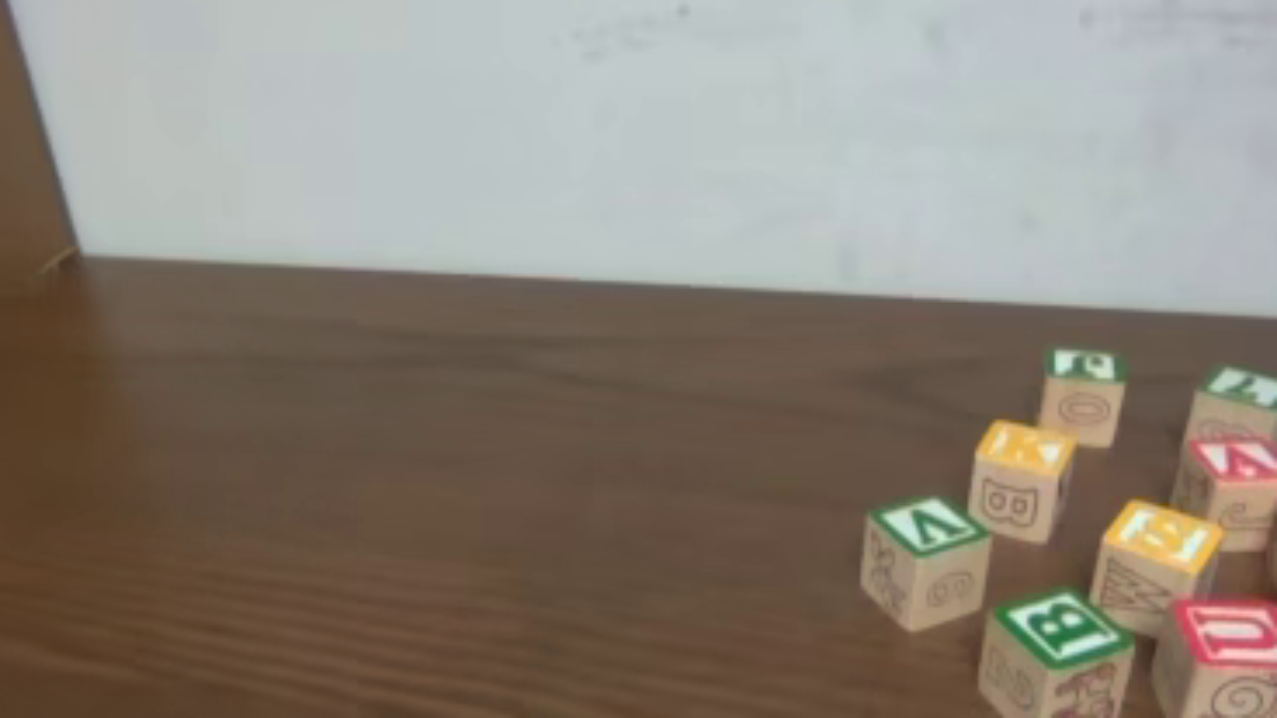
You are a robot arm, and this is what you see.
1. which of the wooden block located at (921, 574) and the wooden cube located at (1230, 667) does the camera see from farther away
the wooden block
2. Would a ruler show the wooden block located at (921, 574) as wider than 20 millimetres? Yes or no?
yes
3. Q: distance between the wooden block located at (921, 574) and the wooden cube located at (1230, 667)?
about 0.090 metres
